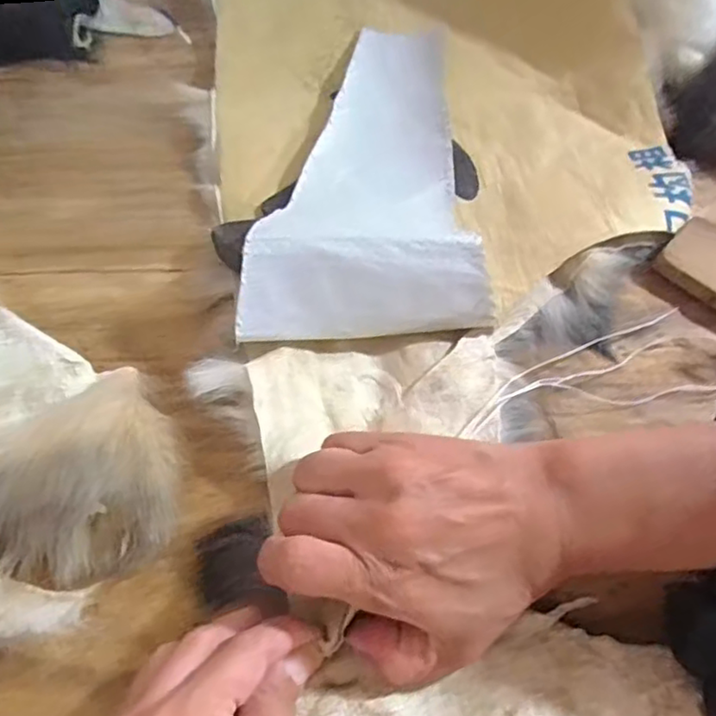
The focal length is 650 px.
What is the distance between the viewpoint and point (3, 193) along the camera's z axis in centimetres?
38.6

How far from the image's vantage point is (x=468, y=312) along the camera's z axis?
0.306m

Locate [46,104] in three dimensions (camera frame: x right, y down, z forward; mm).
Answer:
(-207, -168, 429)

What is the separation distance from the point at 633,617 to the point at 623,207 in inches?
8.33

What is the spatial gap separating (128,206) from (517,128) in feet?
0.800

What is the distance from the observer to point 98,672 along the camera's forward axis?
0.254 meters

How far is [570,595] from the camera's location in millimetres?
269

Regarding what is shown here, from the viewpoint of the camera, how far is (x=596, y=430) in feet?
1.023

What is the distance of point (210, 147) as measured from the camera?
0.395 m

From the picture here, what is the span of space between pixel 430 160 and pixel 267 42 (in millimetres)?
154

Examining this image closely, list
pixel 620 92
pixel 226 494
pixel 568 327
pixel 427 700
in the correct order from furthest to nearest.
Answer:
1. pixel 620 92
2. pixel 568 327
3. pixel 226 494
4. pixel 427 700

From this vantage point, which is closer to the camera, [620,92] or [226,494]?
[226,494]

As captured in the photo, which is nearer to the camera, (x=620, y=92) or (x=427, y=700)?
(x=427, y=700)

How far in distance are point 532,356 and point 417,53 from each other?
22.5 cm

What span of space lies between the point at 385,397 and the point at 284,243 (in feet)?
0.287

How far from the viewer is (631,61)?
395 mm

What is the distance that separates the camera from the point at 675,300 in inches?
13.95

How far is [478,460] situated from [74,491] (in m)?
0.160

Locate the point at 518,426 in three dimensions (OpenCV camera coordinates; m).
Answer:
(0.074, 0.032, 0.299)

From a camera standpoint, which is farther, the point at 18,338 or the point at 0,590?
the point at 18,338

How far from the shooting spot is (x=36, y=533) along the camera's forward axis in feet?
0.852

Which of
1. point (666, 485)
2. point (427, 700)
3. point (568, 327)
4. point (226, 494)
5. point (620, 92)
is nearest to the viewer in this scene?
point (666, 485)

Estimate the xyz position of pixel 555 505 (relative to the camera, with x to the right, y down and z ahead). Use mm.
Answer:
(73, 54, 238)
